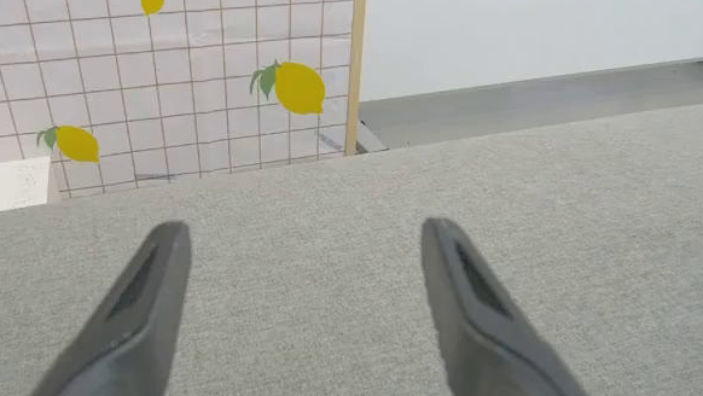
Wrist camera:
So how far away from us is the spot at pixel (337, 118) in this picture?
97 cm, roughly.
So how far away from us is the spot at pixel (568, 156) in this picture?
43 cm, roughly.
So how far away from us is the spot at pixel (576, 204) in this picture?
37 cm, roughly.
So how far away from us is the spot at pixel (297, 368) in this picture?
24 cm, roughly.
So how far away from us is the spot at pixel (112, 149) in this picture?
84 cm, roughly.
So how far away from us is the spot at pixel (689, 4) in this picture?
138 cm, roughly.
